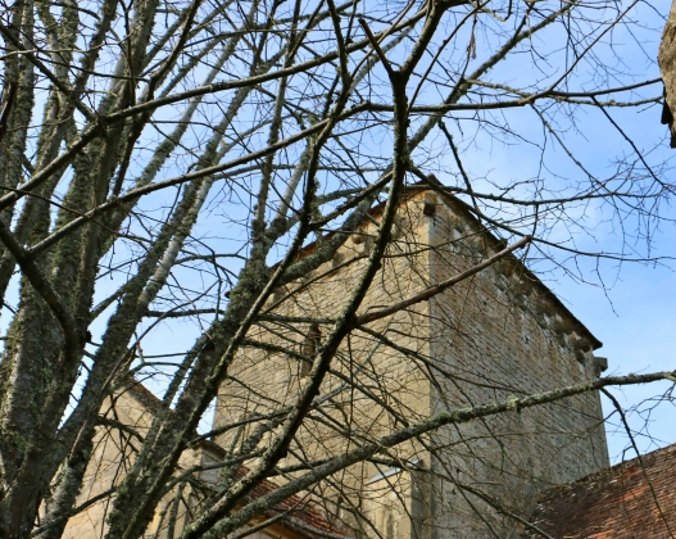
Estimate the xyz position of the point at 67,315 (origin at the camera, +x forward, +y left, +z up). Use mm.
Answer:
(4435, 1313, -223)

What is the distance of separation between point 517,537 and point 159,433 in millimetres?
6580

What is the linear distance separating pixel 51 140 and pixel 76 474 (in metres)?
1.82

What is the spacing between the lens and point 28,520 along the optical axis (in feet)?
14.1

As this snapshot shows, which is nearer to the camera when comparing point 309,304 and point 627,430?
point 627,430

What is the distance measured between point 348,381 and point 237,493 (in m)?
1.17

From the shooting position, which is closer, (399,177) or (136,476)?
(399,177)

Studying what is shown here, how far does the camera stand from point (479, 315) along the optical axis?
11876mm

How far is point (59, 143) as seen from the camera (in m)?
5.17

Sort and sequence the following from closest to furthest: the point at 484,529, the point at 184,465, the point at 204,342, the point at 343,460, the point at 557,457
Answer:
the point at 343,460 → the point at 204,342 → the point at 184,465 → the point at 484,529 → the point at 557,457

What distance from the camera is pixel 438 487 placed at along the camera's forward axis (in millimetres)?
9468

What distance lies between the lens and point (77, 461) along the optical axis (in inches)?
189

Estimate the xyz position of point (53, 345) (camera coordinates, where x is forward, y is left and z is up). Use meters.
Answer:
(4.86, 1.52, -0.41)

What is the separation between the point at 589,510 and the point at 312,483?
644 centimetres

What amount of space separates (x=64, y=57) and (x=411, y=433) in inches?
122

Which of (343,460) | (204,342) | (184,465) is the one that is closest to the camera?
(343,460)

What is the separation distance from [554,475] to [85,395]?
28.0 feet

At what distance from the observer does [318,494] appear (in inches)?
221

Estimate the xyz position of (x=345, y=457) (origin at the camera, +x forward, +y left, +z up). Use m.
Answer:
(4.34, -0.04, -0.91)

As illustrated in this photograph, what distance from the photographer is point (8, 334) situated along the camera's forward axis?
17.8 feet

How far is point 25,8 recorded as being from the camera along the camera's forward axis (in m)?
5.47

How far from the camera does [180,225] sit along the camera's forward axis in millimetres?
5632
